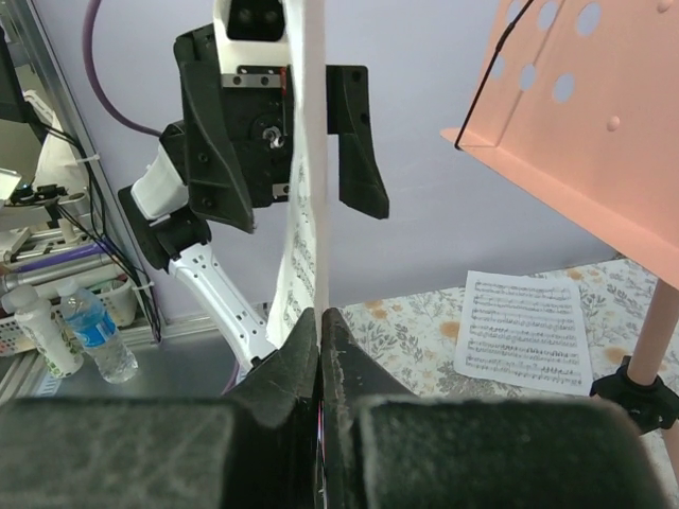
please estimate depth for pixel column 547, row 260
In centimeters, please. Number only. 101.7
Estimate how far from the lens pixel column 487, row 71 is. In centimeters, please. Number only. 38.5
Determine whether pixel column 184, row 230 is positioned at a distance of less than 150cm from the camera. Yes.
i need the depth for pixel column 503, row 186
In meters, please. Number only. 0.900
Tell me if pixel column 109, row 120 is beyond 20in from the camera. Yes.
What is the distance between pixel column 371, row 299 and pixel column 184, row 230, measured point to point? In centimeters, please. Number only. 46.6
